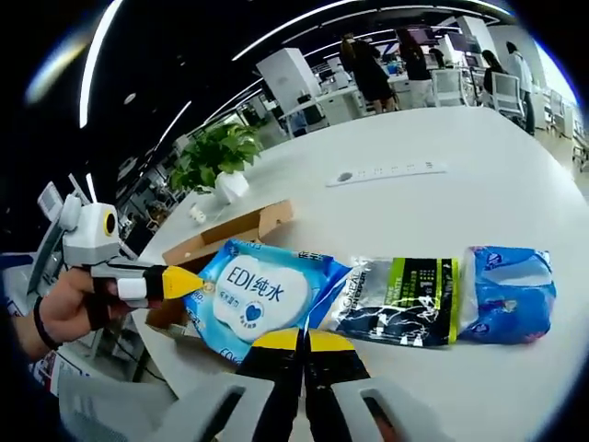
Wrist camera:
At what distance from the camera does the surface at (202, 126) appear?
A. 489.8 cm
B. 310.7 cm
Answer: A
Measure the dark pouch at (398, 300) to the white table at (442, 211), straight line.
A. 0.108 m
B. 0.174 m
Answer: B
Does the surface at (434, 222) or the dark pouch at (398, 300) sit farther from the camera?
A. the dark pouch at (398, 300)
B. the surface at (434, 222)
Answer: B
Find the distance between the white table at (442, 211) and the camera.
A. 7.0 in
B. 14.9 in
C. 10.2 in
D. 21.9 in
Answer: C
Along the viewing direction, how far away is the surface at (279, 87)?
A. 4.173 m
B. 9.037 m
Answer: A
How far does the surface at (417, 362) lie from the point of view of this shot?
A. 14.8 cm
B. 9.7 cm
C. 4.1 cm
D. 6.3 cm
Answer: A
